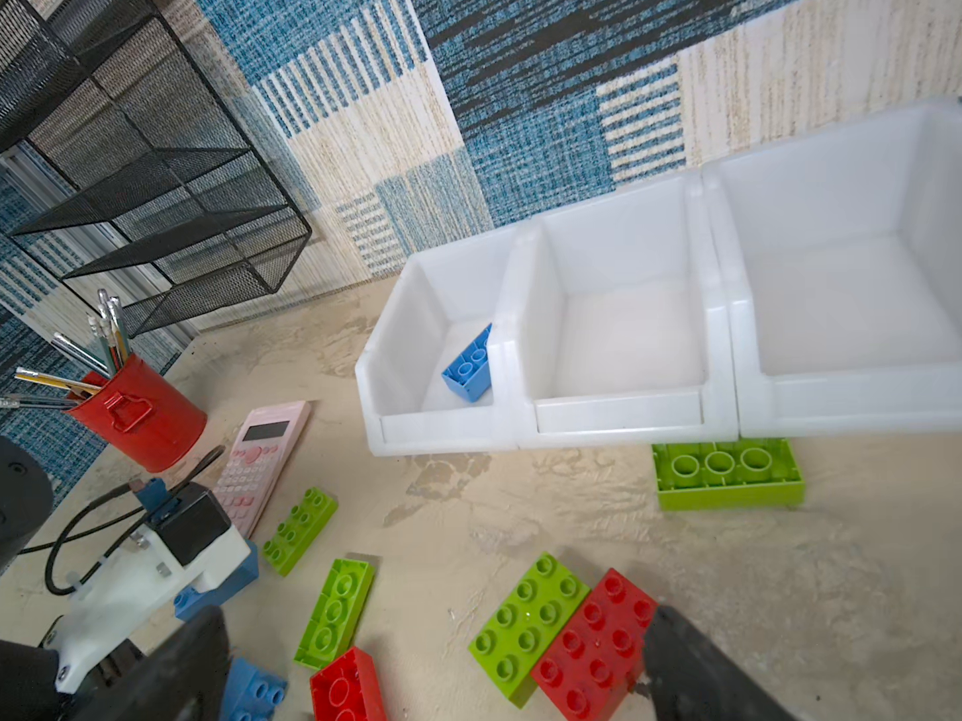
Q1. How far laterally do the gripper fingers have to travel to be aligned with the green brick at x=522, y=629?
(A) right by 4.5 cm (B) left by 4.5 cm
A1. A

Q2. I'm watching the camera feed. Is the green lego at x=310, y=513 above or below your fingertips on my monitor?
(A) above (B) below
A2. A

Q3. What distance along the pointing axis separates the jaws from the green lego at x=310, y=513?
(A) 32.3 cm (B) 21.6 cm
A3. B

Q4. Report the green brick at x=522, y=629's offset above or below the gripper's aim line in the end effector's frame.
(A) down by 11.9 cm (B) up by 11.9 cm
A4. A

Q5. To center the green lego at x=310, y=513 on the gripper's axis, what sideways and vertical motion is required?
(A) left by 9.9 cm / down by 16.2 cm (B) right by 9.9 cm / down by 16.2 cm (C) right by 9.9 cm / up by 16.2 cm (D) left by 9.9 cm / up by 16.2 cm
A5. A

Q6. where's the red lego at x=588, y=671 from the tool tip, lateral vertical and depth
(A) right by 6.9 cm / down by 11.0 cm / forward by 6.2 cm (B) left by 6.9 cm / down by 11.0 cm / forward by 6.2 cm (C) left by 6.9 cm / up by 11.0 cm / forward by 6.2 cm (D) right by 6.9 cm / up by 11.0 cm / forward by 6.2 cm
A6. A

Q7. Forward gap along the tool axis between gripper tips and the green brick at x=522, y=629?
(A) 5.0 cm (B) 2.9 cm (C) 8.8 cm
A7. C

